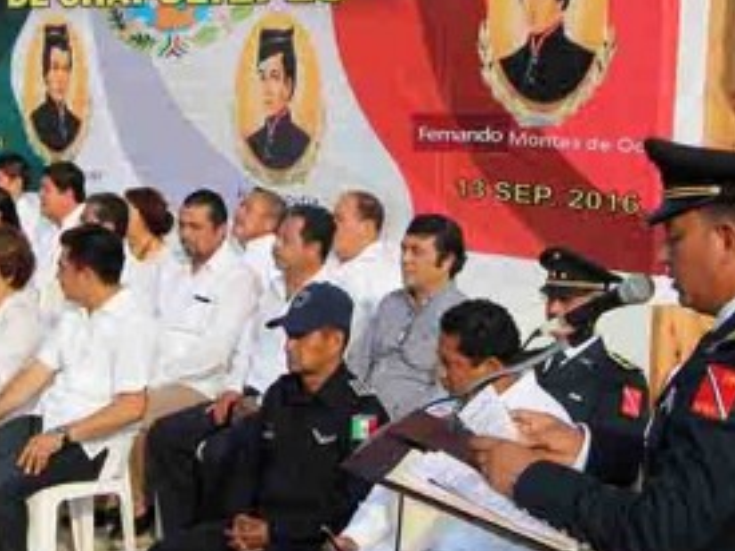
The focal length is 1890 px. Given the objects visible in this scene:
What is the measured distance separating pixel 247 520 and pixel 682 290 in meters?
2.33

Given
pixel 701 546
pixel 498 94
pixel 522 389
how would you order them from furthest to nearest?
pixel 498 94
pixel 522 389
pixel 701 546

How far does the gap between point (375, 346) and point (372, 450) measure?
11.3 feet

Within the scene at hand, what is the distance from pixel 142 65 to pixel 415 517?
484 cm

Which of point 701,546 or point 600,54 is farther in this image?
point 600,54

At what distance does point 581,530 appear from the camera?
9.11 ft

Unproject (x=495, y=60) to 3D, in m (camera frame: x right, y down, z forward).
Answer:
(0.50, -0.84, 7.46)

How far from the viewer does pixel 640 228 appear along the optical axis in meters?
6.84

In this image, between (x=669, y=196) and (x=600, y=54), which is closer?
(x=669, y=196)

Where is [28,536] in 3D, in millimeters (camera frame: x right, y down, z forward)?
(-1073, 827, 5925)

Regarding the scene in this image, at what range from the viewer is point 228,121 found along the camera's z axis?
8745 mm

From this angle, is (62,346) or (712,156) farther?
(62,346)

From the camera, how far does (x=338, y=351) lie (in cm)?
503

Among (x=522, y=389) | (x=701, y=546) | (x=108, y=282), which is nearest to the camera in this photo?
(x=701, y=546)

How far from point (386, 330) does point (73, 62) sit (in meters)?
3.90

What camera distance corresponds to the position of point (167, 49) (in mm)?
9107

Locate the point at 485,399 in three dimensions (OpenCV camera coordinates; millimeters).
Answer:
(267, 285, 4388)

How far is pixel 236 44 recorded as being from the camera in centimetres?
871

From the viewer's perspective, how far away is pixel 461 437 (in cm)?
288

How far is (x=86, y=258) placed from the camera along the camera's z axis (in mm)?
6094

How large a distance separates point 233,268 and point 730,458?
4.55 meters

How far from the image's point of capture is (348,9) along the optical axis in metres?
8.13

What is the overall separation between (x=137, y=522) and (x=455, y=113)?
6.82ft
